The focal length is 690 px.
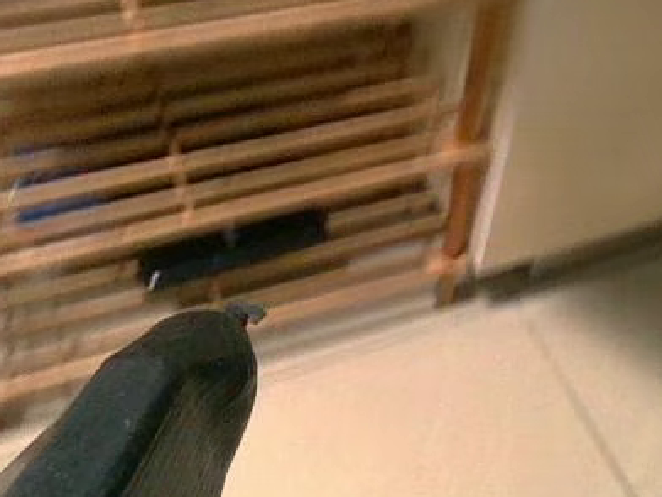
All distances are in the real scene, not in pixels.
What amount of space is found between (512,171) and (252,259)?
0.34 m

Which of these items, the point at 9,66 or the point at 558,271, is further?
the point at 558,271

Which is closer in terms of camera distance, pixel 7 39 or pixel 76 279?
pixel 7 39

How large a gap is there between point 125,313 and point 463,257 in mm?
429

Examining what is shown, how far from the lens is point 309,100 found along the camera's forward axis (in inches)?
32.52

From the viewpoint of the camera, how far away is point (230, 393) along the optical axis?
87mm

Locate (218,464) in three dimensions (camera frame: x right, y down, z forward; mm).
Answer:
(-14, 27, 87)

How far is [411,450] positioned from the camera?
2.560 ft

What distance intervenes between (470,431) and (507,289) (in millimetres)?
194

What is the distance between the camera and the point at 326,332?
2.863ft

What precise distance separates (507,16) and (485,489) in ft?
1.63

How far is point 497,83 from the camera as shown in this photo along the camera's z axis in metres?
0.66

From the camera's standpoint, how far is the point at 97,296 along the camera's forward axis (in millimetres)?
898

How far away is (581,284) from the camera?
2.820ft

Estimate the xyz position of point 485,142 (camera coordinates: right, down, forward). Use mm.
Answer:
(164, -111, 722)

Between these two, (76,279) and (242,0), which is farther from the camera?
(76,279)

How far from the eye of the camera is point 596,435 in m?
0.76

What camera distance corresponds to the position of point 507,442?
772 mm

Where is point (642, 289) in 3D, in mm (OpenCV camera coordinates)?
(398, 53, 842)

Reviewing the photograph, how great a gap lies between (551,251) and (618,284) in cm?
10.4
